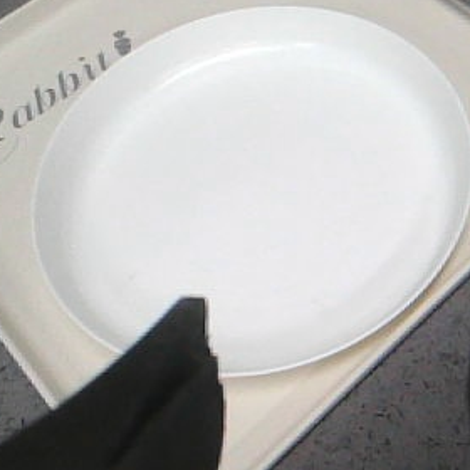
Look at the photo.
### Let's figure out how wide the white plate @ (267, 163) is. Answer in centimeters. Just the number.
18.3

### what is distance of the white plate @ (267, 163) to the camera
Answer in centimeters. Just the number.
36.5

